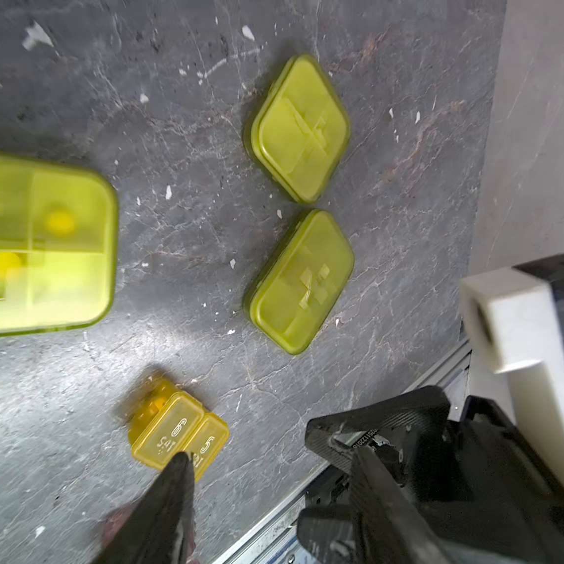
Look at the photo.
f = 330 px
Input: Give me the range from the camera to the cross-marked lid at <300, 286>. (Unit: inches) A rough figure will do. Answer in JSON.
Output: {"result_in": 10}
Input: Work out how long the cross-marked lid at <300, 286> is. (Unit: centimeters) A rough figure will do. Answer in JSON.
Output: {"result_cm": 9}
